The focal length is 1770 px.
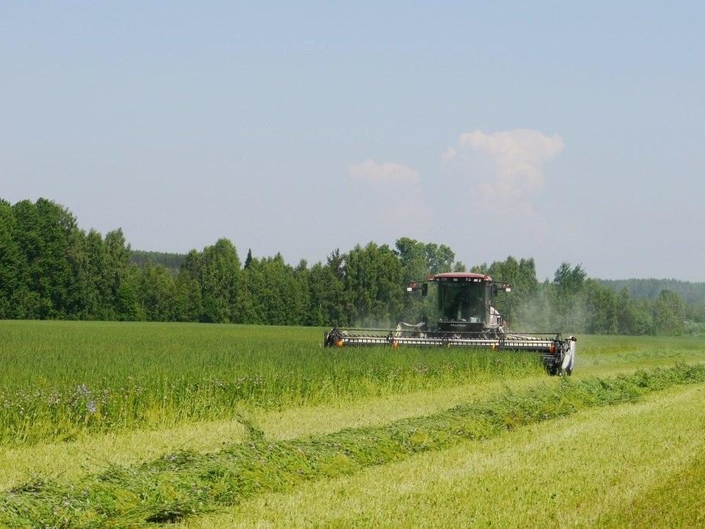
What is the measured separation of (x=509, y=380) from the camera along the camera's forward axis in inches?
1678

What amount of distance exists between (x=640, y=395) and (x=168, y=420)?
10753 millimetres

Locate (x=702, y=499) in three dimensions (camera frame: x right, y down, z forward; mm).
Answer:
(3107, 2091, 15732)

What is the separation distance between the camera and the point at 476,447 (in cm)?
2068

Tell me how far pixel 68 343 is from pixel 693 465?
2740 centimetres

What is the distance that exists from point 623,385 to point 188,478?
65.2 ft

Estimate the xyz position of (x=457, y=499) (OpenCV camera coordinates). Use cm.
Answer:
(91, 204, 1533)

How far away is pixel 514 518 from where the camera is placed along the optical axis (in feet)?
46.8

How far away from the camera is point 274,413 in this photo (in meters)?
28.9

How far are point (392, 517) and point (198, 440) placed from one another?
8.91 m

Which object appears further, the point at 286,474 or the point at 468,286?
the point at 468,286

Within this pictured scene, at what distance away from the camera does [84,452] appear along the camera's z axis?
20.3m

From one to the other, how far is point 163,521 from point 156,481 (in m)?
0.91

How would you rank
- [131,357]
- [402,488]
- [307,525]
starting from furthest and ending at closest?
1. [131,357]
2. [402,488]
3. [307,525]

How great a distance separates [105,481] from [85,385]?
33.7 ft

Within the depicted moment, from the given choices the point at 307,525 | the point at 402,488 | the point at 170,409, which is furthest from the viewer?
the point at 170,409

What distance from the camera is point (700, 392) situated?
114 feet

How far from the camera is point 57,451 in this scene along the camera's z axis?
2082 centimetres

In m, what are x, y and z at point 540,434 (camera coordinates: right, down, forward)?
(2.43, 2.21, 22.92)

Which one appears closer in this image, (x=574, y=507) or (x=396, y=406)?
(x=574, y=507)

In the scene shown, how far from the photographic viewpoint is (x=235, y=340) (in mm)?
55914

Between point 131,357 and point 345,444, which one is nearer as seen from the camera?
point 345,444

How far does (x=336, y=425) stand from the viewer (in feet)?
82.9
